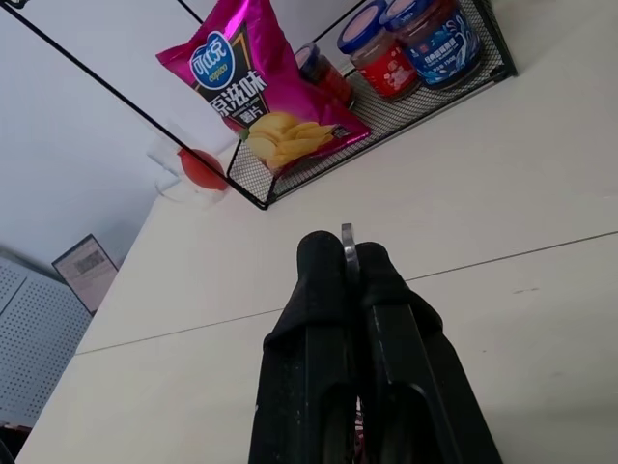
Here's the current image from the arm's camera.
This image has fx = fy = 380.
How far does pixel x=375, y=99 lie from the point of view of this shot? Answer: 43.3 centimetres
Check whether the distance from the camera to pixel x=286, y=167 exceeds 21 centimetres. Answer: yes
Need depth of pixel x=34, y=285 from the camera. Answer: 136.7 centimetres
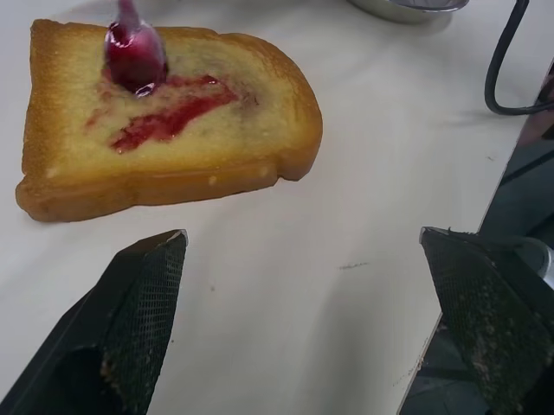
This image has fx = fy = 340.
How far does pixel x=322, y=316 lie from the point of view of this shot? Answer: 14.0 centimetres
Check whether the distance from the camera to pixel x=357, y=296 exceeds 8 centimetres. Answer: yes
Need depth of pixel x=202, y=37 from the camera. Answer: 19.4 centimetres
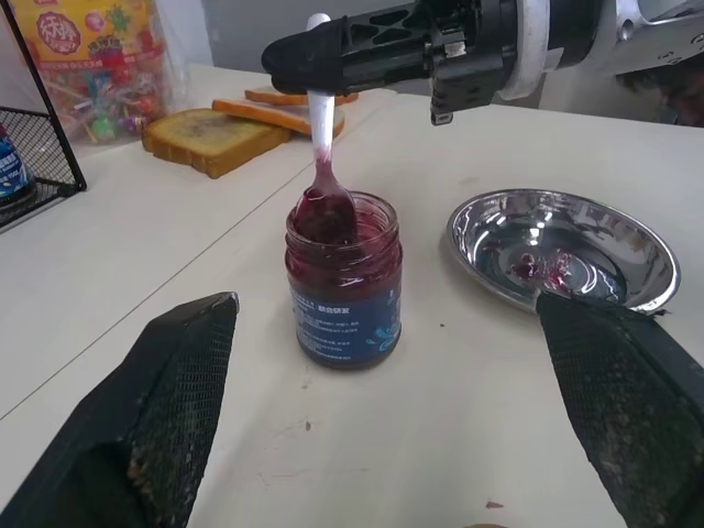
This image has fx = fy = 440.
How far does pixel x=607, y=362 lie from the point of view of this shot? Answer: 7.3 centimetres
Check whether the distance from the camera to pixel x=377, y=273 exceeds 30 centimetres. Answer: no
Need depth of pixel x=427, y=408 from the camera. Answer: 21.3 centimetres
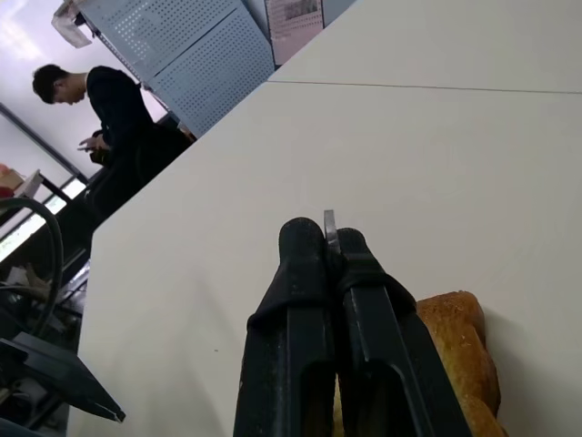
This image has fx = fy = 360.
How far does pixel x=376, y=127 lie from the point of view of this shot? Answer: 30.7 centimetres
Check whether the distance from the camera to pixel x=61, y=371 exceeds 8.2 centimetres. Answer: yes
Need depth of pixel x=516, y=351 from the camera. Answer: 13.7 centimetres
